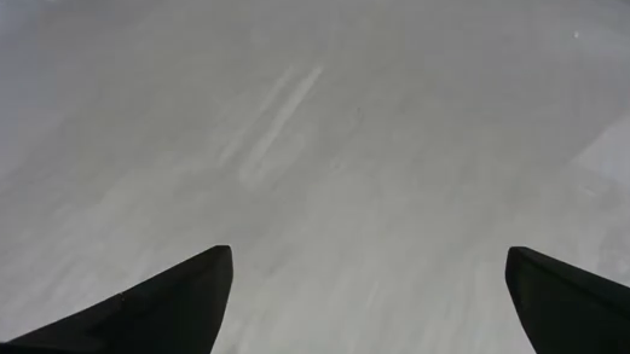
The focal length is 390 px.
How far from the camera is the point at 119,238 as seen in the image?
0.578 feet

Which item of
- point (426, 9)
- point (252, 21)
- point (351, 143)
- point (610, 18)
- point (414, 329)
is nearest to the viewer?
point (414, 329)

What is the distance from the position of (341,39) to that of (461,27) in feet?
0.362

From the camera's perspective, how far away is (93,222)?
17.8 centimetres

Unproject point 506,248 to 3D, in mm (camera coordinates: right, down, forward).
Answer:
(102, 38, 203)

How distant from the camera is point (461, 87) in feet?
0.906

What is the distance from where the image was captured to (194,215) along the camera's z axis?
7.42 inches

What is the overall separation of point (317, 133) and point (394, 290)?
0.100 meters

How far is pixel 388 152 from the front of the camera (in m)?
0.230

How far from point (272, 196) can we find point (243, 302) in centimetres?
5.6

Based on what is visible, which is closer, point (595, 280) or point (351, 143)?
point (595, 280)

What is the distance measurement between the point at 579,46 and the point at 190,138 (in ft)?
1.100

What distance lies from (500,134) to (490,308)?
0.122 metres

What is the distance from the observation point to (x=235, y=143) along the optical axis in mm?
217

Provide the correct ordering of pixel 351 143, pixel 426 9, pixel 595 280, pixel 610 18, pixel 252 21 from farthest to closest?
pixel 610 18 > pixel 426 9 > pixel 252 21 > pixel 351 143 > pixel 595 280

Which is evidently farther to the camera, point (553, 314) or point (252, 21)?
point (252, 21)

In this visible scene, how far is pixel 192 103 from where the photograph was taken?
229mm

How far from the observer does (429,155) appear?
0.768 ft

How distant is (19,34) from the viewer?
9.39 inches

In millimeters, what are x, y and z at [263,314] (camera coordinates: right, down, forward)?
(-22, 59, 166)

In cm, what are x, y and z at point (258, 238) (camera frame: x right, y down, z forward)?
(-2.7, 2.9, 18.6)

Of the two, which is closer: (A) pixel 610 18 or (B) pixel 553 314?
(B) pixel 553 314

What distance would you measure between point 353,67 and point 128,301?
9.07 inches
